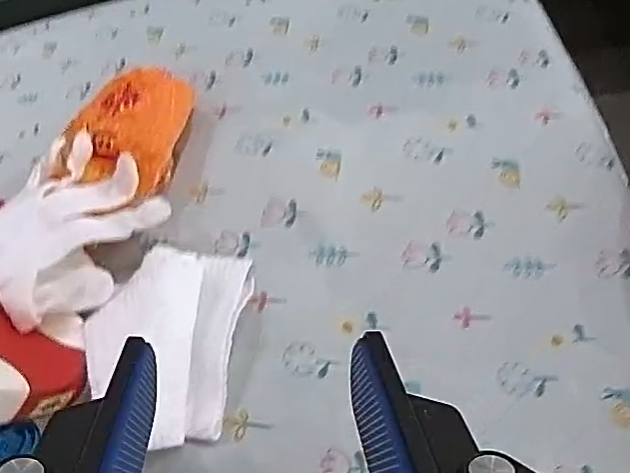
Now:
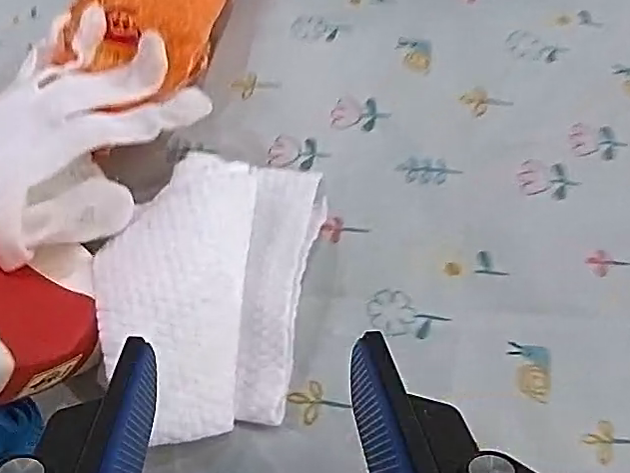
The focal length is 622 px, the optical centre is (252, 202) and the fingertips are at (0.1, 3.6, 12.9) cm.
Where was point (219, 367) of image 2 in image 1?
[173, 399]
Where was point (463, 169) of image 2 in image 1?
[360, 252]
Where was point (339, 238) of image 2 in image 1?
[264, 307]
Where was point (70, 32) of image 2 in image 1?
[65, 153]
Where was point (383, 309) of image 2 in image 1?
[294, 357]
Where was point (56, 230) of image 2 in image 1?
[57, 303]
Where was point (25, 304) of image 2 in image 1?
[36, 354]
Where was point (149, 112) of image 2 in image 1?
[124, 216]
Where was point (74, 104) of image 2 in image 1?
[69, 210]
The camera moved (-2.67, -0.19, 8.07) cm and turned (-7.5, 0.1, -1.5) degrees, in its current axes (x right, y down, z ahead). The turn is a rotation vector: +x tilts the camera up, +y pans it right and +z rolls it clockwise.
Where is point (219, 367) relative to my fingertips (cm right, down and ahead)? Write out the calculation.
Match in image 1: (173, 399)
Lens distortion: too large to triangulate
Depth by eye ≈ 19.6 cm
Right of the camera = (x - centre x) * depth / focal length = (219 - 252) * 19.6 / 622 = -1.0 cm
Down from the camera = (y - centre y) * depth / focal length = (367 - 202) * 19.6 / 622 = 5.2 cm
From the fingertips = (right, down, depth) - fingertips = (-1.0, 5.2, 19.6) - (0.1, 3.6, 12.9) = (-1.1, 1.6, 6.7) cm
Would the fingertips close on that exact spot? no
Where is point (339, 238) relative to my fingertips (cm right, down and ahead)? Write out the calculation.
Match in image 1: (264, 307)
Lens distortion: small
Corrected for the turn = (264, 307) rotated by (7.5, -0.1, 1.5) degrees = (261, 225)
Parallax in x = 261 - 339 = -78 px
Pixels from centre = 261 - 252 = 9 px
Depth = (focal length * move right - pixels from centre * move ahead) / parallax = (622 * (-2.67) - 9 * 8.07) / (-78) = (-1660.74 - 72.63) / (-78) = -1733.37 / (-78) = 22.2 cm
Right of the camera = (x - centre x) * depth / focal length = (339 - 252) * 22.2 / 622 = 3.1 cm
Down from the camera = (y - centre y) * depth / focal length = (238 - 202) * 22.2 / 622 = 1.3 cm
From the fingertips = (right, down, depth) - fingertips = (3.1, 1.3, 22.2) - (0.1, 3.6, 12.9) = (3.0, -2.3, 9.3) cm
Would the fingertips close on that exact spot? no
